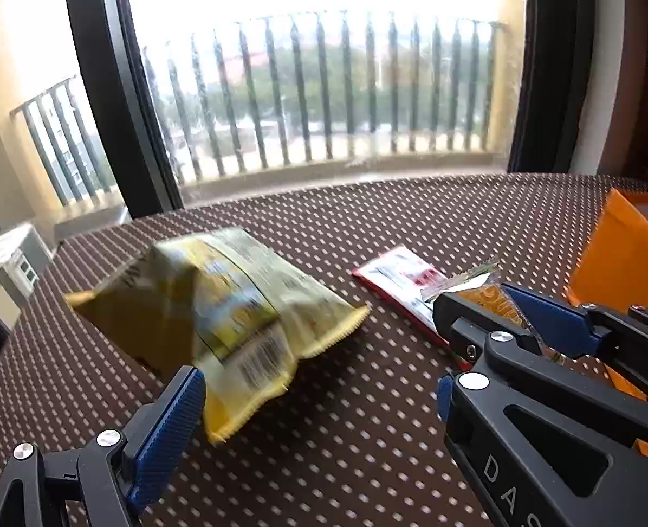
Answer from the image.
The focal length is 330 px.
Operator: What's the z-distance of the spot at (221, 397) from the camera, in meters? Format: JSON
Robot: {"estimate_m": 0.145}
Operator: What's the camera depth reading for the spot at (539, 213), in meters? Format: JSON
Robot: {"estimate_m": 0.347}
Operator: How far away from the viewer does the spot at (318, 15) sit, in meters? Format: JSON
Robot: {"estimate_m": 0.436}
